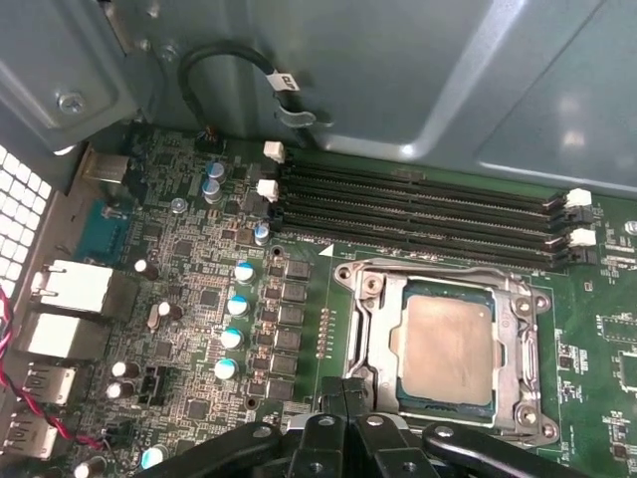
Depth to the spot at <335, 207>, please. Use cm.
That's 19.0 cm.
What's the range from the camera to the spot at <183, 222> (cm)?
That's 18.5 cm.
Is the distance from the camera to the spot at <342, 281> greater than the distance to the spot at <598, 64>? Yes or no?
yes
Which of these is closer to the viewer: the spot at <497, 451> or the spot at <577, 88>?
The spot at <497, 451> is nearer the lens.
